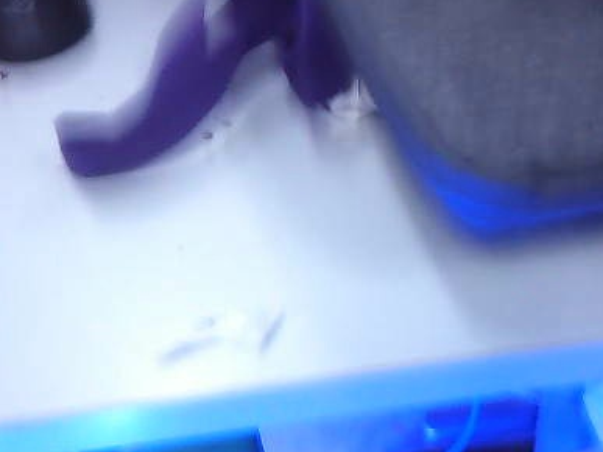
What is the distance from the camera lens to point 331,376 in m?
0.23

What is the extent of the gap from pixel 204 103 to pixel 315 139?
2.10 inches

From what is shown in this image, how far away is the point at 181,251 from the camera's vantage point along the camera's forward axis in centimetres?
28.7

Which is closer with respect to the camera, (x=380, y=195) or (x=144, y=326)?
(x=144, y=326)

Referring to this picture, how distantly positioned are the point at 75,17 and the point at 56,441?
0.865ft

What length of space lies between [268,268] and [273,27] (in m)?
0.12

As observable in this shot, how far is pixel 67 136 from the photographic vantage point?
0.30m

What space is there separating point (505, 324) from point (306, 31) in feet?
0.52

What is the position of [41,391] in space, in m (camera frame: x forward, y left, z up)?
(0.242, 0.089, -0.057)

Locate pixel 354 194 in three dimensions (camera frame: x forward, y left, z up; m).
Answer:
(0.304, -0.023, 0.014)

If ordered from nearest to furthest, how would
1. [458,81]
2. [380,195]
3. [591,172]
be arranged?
[591,172] → [458,81] → [380,195]

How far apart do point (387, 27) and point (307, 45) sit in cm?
5.7

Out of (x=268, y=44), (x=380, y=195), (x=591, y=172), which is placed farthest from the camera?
(x=268, y=44)

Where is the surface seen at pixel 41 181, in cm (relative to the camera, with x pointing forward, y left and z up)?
(33.2, 11.9, 2.0)

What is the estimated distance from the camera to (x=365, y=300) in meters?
0.26

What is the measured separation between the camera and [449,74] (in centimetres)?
24.9

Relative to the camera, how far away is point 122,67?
15.86 inches

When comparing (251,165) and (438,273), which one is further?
(251,165)

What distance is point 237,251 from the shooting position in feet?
0.93

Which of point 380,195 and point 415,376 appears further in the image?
point 380,195

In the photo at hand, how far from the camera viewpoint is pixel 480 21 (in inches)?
10.56

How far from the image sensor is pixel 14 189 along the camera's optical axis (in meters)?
0.33

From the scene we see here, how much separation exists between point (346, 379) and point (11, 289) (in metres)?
0.14
